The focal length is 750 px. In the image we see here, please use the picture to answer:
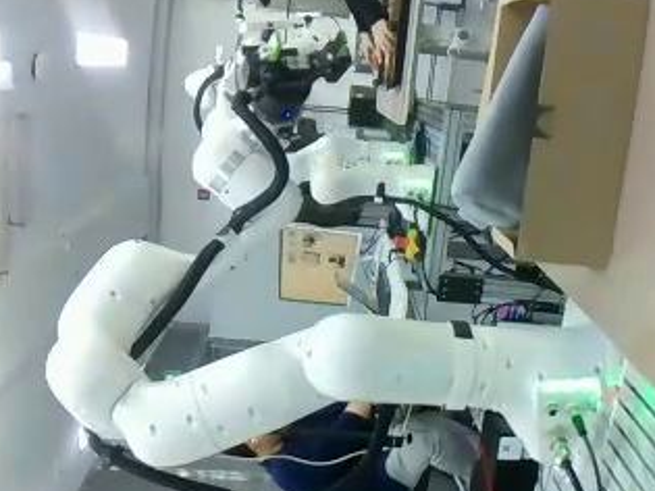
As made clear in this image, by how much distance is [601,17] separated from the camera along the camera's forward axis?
22.18 inches

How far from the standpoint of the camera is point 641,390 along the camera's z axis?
784 mm

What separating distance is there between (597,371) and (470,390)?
16.5cm

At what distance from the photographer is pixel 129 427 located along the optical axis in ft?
2.970

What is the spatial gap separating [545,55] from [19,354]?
3.443 meters

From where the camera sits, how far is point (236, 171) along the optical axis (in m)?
1.094

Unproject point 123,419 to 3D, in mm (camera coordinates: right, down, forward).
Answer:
(-263, 214, 911)

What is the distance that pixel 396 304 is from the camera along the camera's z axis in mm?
2677

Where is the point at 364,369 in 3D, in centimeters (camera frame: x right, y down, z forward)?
(4.3, 14.3, 86.0)

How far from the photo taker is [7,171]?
10.575 feet

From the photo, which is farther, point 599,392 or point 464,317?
point 464,317

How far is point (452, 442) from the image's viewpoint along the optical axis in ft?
9.215

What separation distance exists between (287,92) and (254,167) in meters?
0.121

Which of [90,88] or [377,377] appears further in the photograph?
[90,88]

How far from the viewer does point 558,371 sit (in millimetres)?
896

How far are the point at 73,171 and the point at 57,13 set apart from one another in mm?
909

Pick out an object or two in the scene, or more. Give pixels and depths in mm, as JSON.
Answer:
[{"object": "box", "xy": [581, 125], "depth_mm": 587}]
